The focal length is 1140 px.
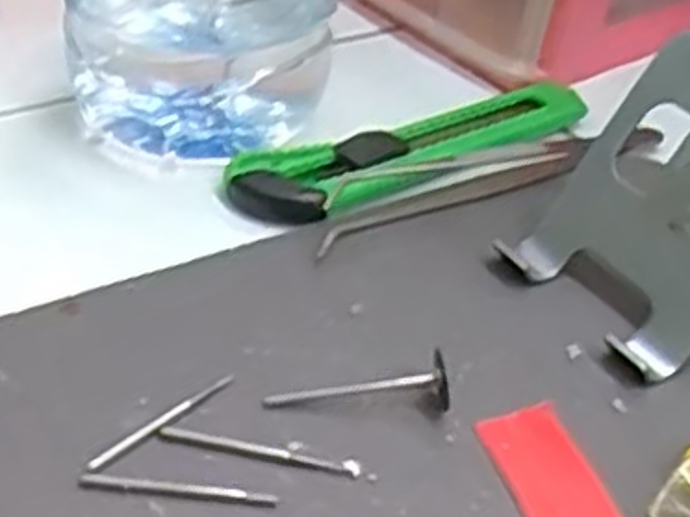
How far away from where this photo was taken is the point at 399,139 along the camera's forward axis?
359 millimetres

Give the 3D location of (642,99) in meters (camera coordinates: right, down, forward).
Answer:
(0.081, -0.044, 0.317)

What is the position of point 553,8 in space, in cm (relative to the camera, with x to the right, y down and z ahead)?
(7.1, -8.6, 39.7)

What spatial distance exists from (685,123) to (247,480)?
15.1cm

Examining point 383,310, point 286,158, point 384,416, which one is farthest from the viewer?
point 286,158

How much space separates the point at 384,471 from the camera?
0.260 meters

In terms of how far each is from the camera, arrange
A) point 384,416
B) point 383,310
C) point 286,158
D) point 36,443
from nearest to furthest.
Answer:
point 36,443
point 384,416
point 383,310
point 286,158

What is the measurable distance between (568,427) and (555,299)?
0.048m

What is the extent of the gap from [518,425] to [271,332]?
65mm

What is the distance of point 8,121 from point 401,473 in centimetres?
18.2

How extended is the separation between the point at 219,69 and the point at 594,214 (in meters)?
0.131

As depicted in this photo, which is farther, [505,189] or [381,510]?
[505,189]

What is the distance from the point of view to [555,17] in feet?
1.314

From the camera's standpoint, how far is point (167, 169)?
1.145ft

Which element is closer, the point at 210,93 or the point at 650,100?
the point at 650,100

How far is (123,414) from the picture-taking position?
25.8cm

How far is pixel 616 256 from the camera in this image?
12.37 inches

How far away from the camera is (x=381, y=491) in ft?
0.837

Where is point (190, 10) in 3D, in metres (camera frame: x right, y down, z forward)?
(-0.049, -0.079, 0.360)

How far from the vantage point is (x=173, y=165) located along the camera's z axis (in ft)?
1.148

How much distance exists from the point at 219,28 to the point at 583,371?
16.0cm

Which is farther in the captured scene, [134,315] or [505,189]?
[505,189]

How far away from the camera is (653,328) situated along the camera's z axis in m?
0.302
